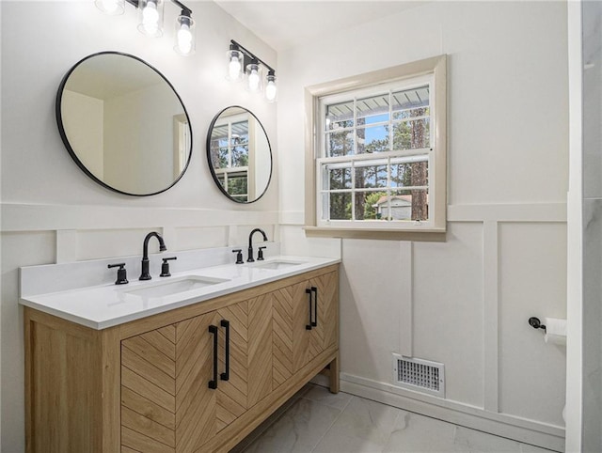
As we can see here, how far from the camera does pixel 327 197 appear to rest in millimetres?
2436

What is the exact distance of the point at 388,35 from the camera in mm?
2129

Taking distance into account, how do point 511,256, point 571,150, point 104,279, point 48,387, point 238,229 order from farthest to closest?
1. point 238,229
2. point 511,256
3. point 104,279
4. point 48,387
5. point 571,150

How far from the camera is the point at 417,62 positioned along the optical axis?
201 cm

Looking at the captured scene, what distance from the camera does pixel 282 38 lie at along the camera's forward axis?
239 cm

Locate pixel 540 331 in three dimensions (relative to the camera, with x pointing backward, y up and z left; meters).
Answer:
(-1.72, -0.57, -1.31)

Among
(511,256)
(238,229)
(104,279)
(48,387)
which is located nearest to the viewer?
(48,387)

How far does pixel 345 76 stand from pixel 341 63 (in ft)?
0.36

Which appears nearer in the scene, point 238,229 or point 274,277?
point 274,277

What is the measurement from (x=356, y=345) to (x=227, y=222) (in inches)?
49.3

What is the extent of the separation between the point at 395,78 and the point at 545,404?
6.92 feet

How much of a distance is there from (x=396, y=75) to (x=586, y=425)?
1.99 meters

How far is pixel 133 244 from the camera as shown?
61.6 inches

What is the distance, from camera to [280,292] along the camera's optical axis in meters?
1.66

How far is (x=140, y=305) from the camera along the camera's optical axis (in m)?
1.05

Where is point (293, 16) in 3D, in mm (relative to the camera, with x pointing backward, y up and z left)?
(-2145, 1427, 48)

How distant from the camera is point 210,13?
1.99 meters

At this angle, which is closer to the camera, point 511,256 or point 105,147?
point 105,147

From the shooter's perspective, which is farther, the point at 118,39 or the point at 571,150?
the point at 118,39

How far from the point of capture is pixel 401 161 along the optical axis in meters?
2.15

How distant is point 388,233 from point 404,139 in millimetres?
647

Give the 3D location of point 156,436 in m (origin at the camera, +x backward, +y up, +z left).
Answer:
(-1.05, -0.70, 0.48)

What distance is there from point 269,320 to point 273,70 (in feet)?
6.02
